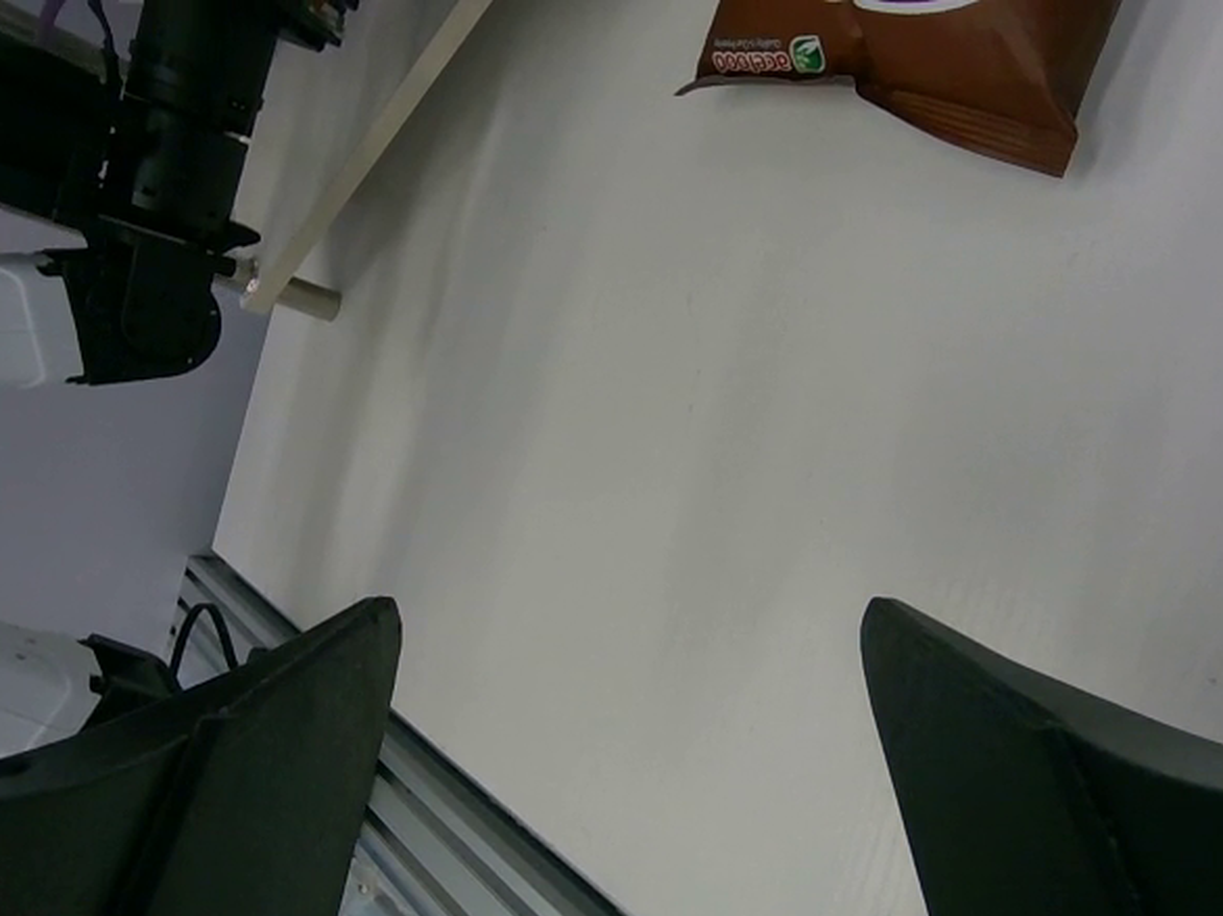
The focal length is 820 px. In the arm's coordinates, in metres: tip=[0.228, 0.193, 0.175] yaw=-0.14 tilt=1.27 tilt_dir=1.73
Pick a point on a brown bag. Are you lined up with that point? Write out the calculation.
Brown bag: at (988, 74)
Spot straight below the gripper: (980, 667)
Offset right in the image ≈ 0.041 m
Offset up in the image ≈ 0.179 m
Image right, in the arm's axes = (cos(yaw), sin(yaw)) = (cos(-0.14), sin(-0.14)) = (0.990, -0.140)
Image up, in the arm's axes = (-sin(yaw), cos(yaw)) = (0.140, 0.990)
Move = offset right * image right + offset up * image up = 0.041 * (0.990, -0.140) + 0.179 * (0.140, 0.990) = (0.066, 0.171) m
Target = tip + move = (0.228, 0.193) + (0.066, 0.171) = (0.294, 0.364) m
Distance to move = sqrt(0.066^2 + 0.171^2) = 0.183 m
Lined up (within 0.02 m)? 0.183 >= 0.02, so no
